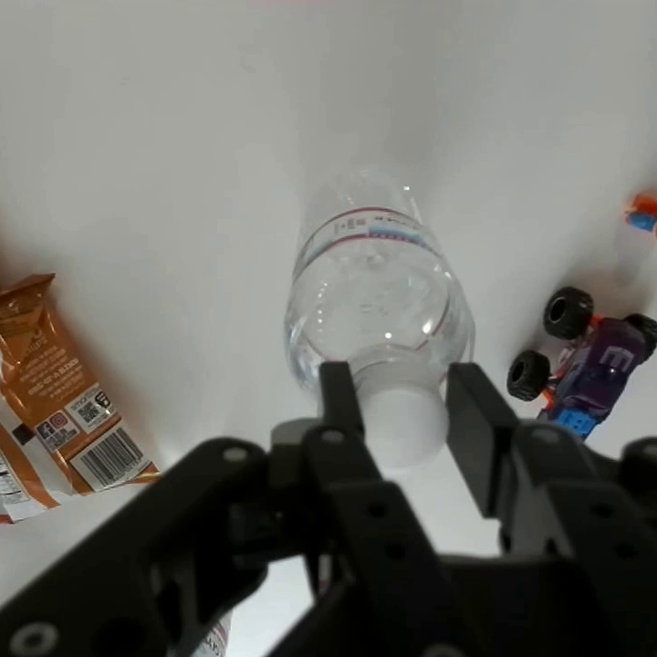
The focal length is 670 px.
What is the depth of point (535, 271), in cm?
35.3
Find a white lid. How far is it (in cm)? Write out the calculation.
Location: (403, 407)
Endpoints: (398, 381), (413, 465)
Size in pixels = √((413 − 398)² + (465 − 381)²) = 85 px
Actual size ≈ 2.3 cm
Distance from the camera = focal length × actual size / size in pixels = 670 × 2.3 / 85 = 18.1 cm
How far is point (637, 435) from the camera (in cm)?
39.1
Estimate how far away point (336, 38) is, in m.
0.31
